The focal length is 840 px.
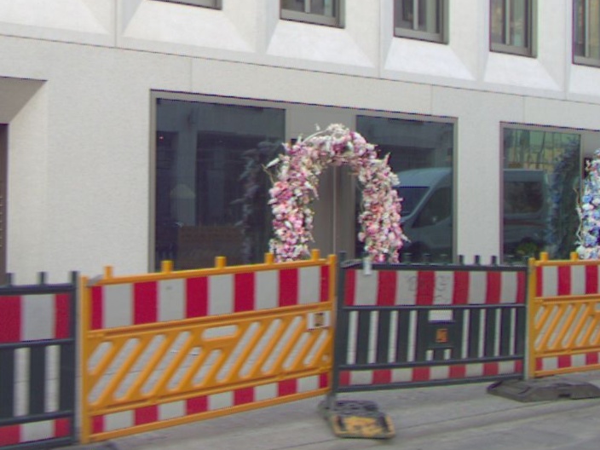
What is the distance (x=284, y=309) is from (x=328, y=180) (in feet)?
28.8

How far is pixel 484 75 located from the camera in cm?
1705

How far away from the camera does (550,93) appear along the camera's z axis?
60.1 ft

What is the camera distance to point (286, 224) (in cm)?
1311

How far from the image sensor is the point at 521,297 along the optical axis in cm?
768

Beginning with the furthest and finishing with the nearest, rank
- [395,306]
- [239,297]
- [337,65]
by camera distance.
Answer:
[337,65] → [395,306] → [239,297]

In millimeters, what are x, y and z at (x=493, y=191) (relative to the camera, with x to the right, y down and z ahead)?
(3526, -638, 17218)

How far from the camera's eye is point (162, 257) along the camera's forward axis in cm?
529

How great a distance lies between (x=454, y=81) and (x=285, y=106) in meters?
4.10

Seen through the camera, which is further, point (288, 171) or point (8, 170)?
point (288, 171)

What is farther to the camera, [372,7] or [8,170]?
[372,7]

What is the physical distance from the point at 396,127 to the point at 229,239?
37.0 meters

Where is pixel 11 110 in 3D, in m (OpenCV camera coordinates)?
(-3.93, -1.51, 11.02)

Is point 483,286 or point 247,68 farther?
point 247,68

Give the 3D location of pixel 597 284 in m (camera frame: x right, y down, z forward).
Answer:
(2.60, 0.51, 8.51)

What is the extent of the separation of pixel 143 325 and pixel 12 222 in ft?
21.5

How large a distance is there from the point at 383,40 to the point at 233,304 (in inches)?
410

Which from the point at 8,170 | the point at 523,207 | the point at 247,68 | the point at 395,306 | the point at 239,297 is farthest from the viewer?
the point at 523,207

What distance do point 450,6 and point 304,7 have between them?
3.49 meters

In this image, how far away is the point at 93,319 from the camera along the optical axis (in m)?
4.96

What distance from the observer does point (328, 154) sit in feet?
45.2

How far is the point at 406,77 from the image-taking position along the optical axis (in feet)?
51.1

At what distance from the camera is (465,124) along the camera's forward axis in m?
16.6
